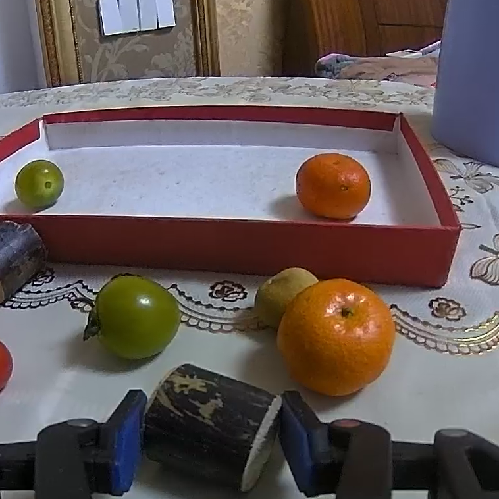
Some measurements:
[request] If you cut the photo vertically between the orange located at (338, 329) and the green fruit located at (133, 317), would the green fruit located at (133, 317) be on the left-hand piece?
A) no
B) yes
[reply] B
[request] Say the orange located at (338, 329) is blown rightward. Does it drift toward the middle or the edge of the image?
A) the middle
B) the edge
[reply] B
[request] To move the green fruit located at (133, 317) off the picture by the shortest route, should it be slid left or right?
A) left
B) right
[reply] A
